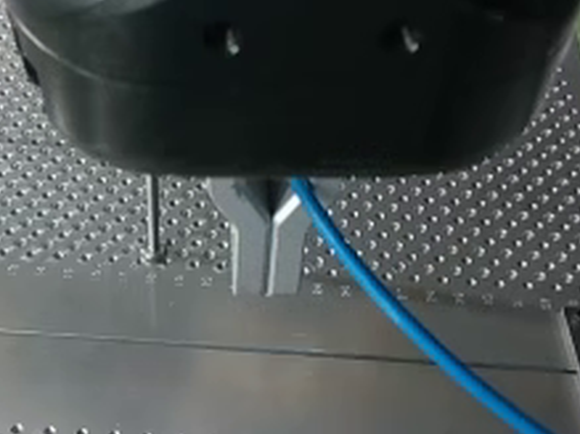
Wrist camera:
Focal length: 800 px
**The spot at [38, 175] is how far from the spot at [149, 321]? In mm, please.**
Approximately 169mm.

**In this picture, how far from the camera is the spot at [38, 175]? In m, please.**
Depth: 0.628m.

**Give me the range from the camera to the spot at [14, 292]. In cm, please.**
I'd estimate 54.9cm.

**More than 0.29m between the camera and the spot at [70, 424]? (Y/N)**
Y

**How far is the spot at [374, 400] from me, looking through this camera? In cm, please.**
I'd say 52.6cm.

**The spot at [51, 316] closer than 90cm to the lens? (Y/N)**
Y

